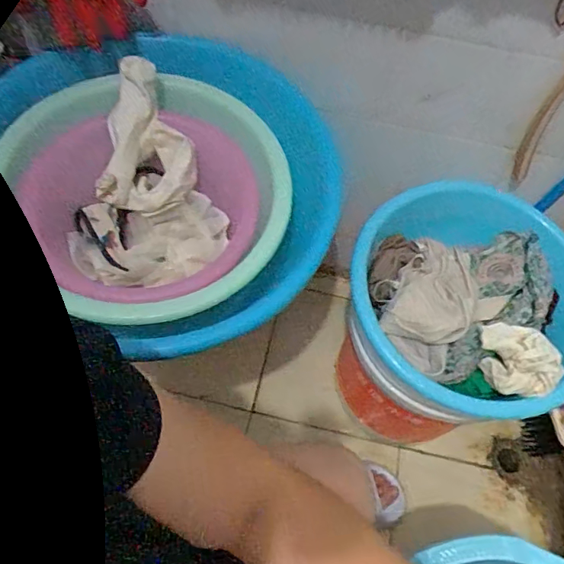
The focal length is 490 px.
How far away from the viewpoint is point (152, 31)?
0.629m

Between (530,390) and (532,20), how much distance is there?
44.6cm

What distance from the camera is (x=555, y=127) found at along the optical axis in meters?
0.701

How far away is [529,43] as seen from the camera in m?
0.617

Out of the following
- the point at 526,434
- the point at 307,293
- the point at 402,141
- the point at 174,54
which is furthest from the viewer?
the point at 307,293

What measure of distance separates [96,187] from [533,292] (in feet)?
1.987

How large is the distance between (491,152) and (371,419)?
0.539 m

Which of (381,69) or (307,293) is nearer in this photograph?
(381,69)

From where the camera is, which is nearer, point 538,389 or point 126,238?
point 538,389

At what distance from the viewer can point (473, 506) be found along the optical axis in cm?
93.5

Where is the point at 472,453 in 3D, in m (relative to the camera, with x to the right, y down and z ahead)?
(0.376, 0.338, 0.976)

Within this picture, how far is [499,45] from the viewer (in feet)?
2.071

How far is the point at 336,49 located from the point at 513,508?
0.868 m

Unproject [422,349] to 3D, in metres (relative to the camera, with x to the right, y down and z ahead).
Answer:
(0.183, 0.088, 0.642)

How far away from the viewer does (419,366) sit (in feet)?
2.107

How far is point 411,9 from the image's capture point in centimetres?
59.3

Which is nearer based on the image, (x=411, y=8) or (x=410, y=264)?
(x=411, y=8)

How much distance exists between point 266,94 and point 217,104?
0.069 metres

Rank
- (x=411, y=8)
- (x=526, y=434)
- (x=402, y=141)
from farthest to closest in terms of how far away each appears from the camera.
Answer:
(x=526, y=434) > (x=402, y=141) > (x=411, y=8)

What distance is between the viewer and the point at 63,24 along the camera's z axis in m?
0.678

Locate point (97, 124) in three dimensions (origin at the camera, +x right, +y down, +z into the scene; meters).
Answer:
(-0.241, -0.205, 0.643)

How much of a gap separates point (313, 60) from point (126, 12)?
253 mm

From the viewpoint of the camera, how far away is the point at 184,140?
0.659 metres
